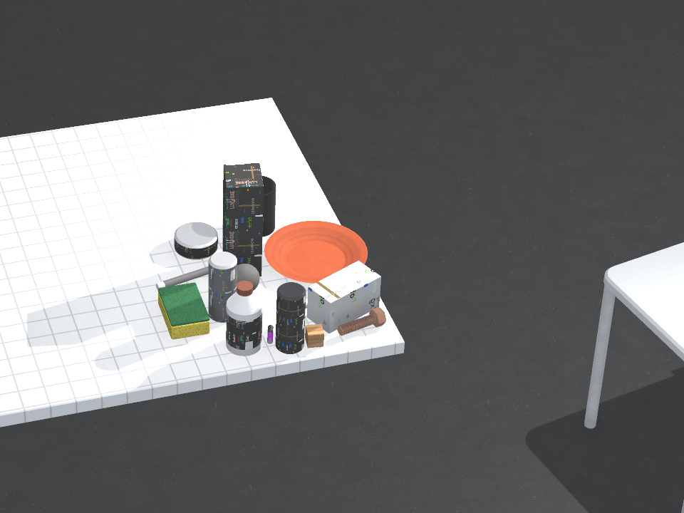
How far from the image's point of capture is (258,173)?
13.306ft

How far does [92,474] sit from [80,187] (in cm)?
90.1

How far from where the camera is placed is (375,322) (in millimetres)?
4038

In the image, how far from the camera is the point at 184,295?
13.250 ft

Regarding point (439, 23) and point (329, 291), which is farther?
point (439, 23)

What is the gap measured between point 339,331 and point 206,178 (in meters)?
0.564

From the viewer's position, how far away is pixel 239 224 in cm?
407.1

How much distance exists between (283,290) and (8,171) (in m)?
0.789

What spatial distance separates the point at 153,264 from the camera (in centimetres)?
417.0

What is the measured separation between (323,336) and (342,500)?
1.059 metres

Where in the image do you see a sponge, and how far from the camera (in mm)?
(183,311), 4002 mm

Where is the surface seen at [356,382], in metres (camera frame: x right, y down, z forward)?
(0.036, 0.310, 5.284)

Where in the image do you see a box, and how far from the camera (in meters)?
[243,213], 4.056 meters

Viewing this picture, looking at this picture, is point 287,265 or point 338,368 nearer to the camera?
point 287,265

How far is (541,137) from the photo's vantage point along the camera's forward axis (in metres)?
6.169

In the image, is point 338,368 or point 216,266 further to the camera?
point 338,368

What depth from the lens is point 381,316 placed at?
4.032 m

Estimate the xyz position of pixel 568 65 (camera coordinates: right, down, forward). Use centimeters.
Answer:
(68.2, -57.5, 648.1)

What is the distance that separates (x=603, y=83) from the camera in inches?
252.23
